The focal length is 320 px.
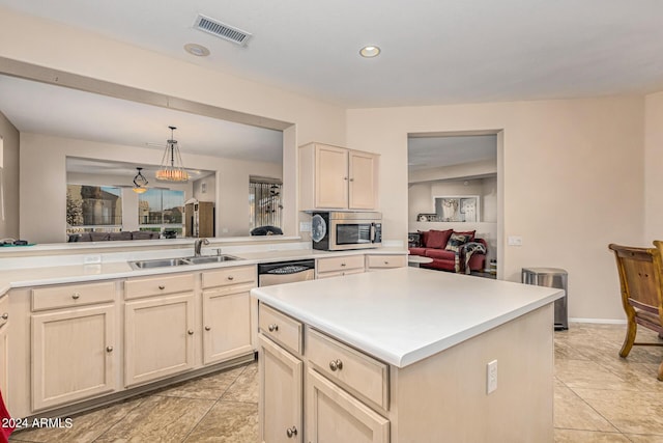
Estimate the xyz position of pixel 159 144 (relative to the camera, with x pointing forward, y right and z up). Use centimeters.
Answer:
(590, -318, 141)

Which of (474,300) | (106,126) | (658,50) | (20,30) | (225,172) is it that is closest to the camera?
(474,300)

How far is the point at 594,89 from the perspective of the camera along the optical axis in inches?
140

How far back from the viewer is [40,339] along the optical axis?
1.86 m

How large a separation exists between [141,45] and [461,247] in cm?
674

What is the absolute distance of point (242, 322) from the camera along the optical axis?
8.63ft

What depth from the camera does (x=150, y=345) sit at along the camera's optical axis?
2209 millimetres

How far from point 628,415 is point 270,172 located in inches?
282

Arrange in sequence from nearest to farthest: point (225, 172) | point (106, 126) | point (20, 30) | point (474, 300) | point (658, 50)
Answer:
point (474, 300)
point (20, 30)
point (658, 50)
point (106, 126)
point (225, 172)

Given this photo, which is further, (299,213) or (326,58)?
(299,213)

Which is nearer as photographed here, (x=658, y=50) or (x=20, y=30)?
(x=20, y=30)

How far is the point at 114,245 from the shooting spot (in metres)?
2.62

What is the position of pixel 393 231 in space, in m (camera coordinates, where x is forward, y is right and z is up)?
(4.10, 0.79, -0.13)

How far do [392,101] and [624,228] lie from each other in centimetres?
312

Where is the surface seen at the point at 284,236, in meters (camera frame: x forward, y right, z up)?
(3.67, -0.54, -0.17)

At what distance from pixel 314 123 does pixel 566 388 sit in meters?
3.39

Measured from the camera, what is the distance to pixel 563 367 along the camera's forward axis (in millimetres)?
2670

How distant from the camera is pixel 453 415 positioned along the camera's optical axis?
0.99m

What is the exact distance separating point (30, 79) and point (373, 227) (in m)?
3.23

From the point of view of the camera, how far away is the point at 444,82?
3357 millimetres

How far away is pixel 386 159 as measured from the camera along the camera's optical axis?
412 centimetres

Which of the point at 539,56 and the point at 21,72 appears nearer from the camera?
the point at 21,72

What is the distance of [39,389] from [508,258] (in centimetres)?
445
